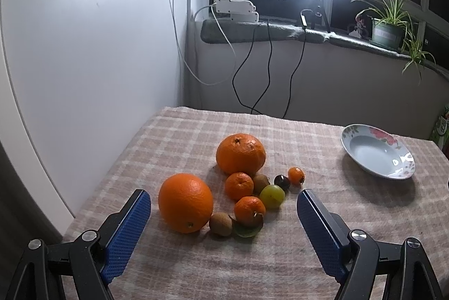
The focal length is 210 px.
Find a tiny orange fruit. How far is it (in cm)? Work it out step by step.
Location: (248, 209)
Edges: (240, 223), (257, 197)
Apparent size = √((257 - 240)² + (223 - 197)²) = 31 px
True size ≈ 3.5 cm
Distance = focal length · true size / apparent size = 210 · 3.5 / 31 = 23.7 cm
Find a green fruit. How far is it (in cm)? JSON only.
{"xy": [273, 195], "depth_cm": 25.8}
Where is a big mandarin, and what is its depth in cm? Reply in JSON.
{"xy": [184, 196], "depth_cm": 21.1}
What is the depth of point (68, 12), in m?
0.183
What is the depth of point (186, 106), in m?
0.765
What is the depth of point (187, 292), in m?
0.167
